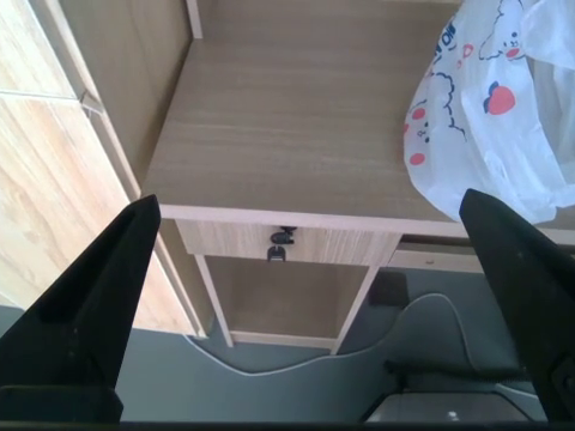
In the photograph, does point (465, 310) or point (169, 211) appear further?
point (465, 310)

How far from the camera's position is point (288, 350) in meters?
1.03

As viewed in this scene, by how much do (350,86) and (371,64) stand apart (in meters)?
0.07

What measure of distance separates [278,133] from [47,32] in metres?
0.27

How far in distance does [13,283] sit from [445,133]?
849 millimetres

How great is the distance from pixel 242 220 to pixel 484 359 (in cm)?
87.5

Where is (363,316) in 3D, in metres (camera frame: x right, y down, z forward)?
(0.202, 0.274, 1.087)

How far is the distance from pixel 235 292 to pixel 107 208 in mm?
512

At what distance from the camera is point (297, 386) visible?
97.6cm

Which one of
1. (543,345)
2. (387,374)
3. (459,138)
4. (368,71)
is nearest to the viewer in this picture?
(543,345)

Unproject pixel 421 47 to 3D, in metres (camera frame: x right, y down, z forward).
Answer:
(0.204, -0.259, 0.632)

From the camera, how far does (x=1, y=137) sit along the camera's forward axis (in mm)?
430

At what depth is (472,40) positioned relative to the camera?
397 millimetres

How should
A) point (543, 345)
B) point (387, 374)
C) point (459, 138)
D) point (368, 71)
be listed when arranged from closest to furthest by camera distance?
point (543, 345)
point (459, 138)
point (368, 71)
point (387, 374)

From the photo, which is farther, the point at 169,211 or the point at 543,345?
the point at 169,211

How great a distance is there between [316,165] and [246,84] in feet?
0.58

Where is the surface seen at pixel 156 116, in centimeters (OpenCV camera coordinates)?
(-17.7, -13.2, 53.5)

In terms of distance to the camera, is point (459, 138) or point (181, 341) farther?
point (181, 341)

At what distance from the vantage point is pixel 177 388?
963 millimetres

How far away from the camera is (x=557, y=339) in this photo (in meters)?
0.09

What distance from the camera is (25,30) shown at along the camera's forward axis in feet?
1.04

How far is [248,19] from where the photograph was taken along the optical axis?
65.9cm

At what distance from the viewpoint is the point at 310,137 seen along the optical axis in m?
0.51
